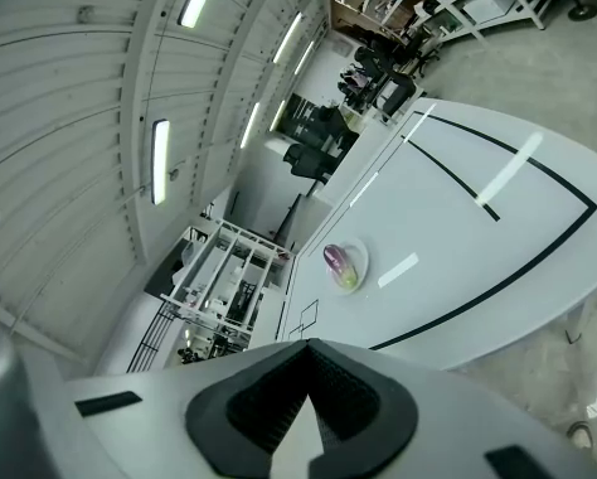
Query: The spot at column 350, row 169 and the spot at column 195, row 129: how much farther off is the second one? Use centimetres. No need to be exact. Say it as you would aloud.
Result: two hundred seven centimetres
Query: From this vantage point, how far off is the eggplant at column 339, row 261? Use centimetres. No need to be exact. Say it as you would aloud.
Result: thirty-seven centimetres
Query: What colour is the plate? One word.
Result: White
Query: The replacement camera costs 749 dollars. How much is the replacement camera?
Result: The replacement camera costs 749 dollars.
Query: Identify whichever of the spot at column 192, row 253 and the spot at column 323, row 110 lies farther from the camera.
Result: the spot at column 192, row 253
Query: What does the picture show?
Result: A tilted wide-angle view from a gripper shows a white table with black lines and a plate holding a purple and green object, in a workshop-like room.
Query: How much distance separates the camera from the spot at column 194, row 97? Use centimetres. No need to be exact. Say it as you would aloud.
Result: two hundred twenty-three centimetres
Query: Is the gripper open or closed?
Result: It looks closed
